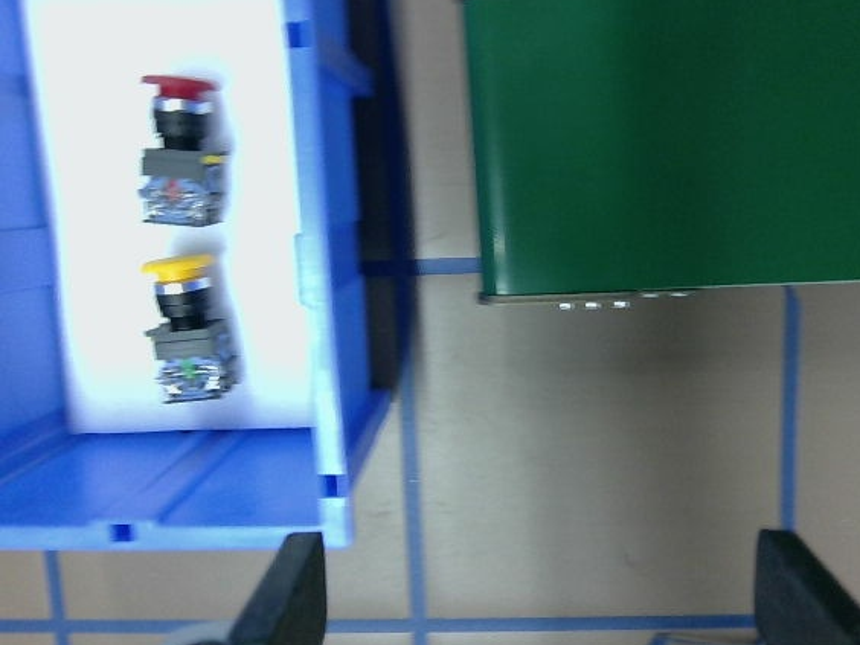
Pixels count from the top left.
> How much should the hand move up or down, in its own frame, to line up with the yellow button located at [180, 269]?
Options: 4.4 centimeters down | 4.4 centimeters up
4.4 centimeters up
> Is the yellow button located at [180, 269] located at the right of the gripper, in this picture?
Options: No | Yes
No
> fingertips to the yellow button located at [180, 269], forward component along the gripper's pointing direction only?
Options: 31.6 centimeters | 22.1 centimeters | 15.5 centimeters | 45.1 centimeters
22.1 centimeters
